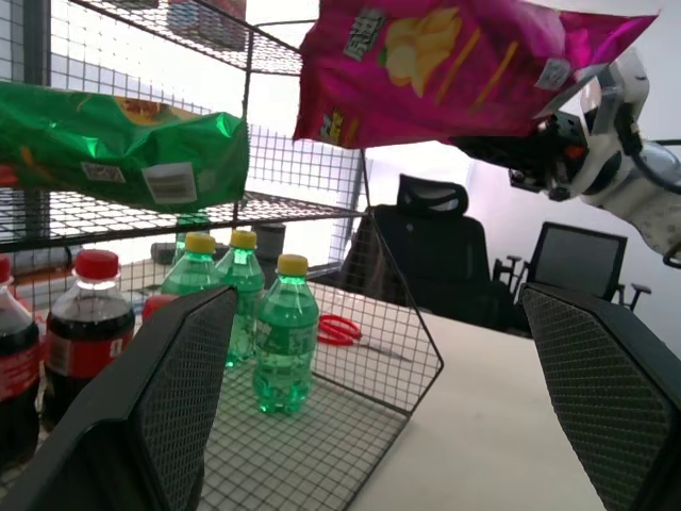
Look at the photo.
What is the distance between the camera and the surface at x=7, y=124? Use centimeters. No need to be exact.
17 cm
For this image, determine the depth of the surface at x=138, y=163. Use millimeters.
185 mm
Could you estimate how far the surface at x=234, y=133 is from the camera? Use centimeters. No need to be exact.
20 cm
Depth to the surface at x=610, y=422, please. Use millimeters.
70 mm
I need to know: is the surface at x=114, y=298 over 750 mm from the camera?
no
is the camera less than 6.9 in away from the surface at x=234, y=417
no
